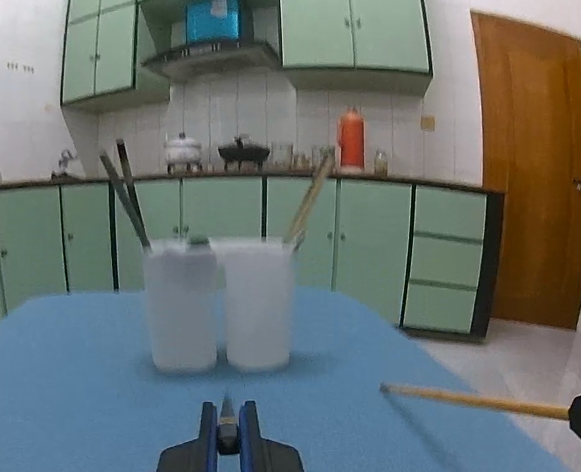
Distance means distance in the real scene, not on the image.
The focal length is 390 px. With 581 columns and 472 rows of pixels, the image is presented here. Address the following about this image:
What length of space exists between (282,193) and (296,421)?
5.487 feet

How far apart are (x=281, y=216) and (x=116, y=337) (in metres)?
1.530

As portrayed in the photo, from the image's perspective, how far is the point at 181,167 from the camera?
224.2 centimetres

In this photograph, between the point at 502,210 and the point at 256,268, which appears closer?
the point at 256,268

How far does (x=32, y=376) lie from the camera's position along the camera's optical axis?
0.302m

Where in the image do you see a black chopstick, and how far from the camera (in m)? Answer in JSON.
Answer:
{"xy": [227, 429], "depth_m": 0.096}

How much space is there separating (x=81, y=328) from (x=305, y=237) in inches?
59.72

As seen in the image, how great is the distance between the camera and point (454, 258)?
1.770m

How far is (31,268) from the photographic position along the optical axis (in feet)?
4.888

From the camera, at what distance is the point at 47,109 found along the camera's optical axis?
2.140 metres

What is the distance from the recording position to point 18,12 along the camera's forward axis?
1.741 meters

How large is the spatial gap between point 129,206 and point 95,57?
244.4 cm

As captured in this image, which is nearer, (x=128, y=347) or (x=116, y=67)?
(x=128, y=347)

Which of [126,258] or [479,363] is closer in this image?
[479,363]

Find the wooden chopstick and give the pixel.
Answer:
(473, 400)

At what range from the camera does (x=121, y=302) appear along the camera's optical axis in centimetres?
55.8

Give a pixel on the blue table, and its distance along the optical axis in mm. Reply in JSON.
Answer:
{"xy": [36, 452], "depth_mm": 197}

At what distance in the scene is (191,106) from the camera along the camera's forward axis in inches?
99.20

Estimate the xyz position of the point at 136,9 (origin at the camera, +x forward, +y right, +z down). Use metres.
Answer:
(2.057, -0.888, -1.520)

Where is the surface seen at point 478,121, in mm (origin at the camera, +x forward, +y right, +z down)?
(2152, 1179, -752)
